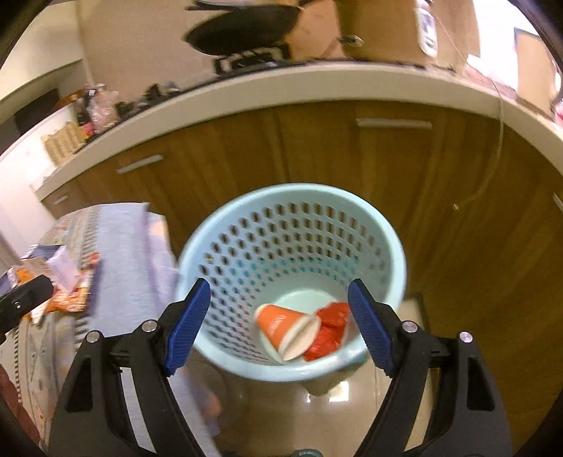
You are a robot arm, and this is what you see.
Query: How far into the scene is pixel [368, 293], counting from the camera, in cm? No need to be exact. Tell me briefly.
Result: The estimated depth of pixel [368, 293] from the camera is 10 centimeters.
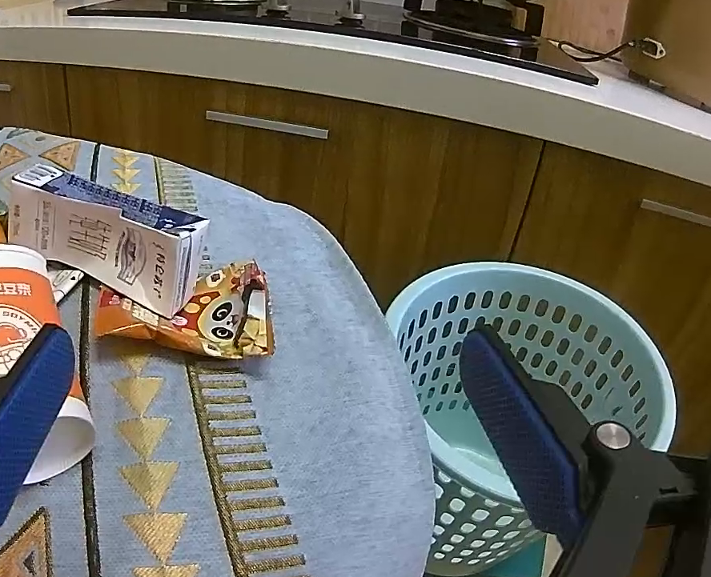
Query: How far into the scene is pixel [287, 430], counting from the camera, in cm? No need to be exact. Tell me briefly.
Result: The estimated depth of pixel [287, 430] from the camera is 25 centimeters.
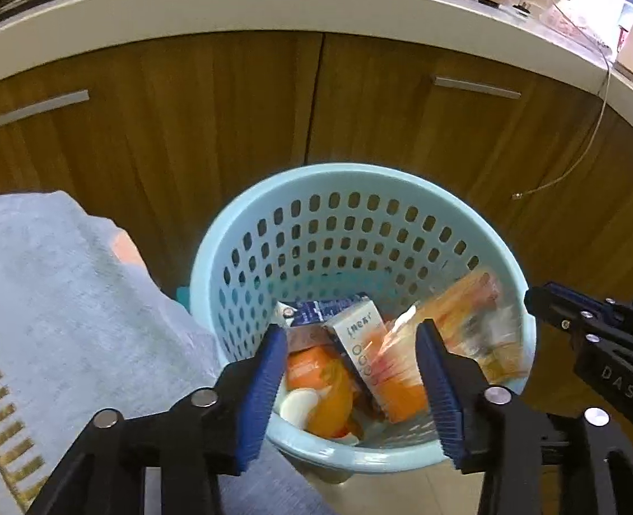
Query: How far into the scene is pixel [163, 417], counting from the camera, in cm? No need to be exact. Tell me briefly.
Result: The estimated depth of pixel [163, 417] from the camera is 8 centimeters.
